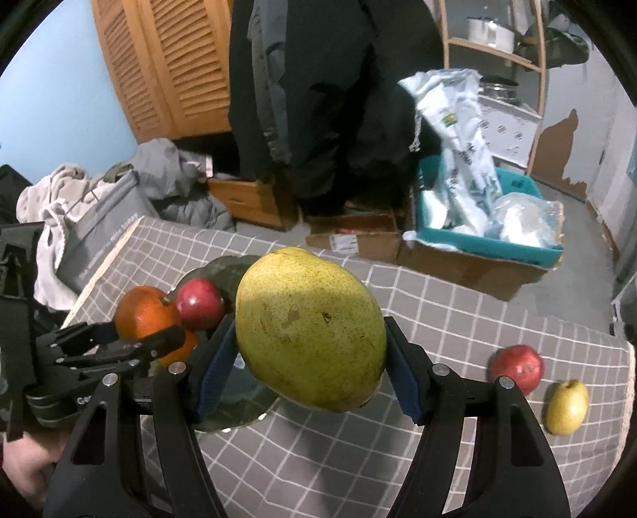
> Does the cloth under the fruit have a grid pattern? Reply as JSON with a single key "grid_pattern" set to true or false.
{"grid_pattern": true}
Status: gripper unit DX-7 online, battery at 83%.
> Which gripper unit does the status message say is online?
The status message says unit DX-7 is online.
> Which of the point at (255, 434) and the point at (153, 234) is the camera farther from?
the point at (153, 234)
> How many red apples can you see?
Two red apples
> quick check: the plate located at (223, 267) or the big yellow-green pear located at (310, 328) closer to cam?
the big yellow-green pear
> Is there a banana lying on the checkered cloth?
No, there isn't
> If I'm looking through this camera, how far away is the point at (315, 124)?
440 mm
